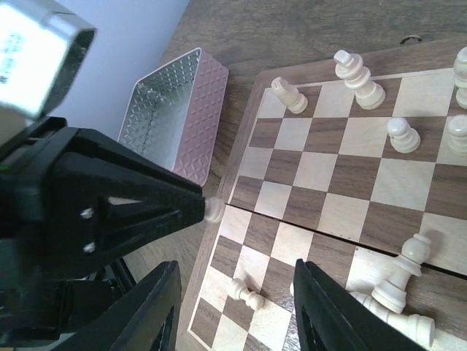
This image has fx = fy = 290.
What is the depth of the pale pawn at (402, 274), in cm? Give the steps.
Physical size: about 4.2 cm
Opposite edges: (384, 305), (425, 237)
Size in the image = sqrt((425 - 384)^2 + (305 - 237)^2) = 79 px
Depth = focal length * physical size / size in the image = 290 * 4.2 / 79 = 15.4 cm
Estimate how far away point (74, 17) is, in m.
0.117
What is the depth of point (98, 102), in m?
0.578
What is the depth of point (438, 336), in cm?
14.2
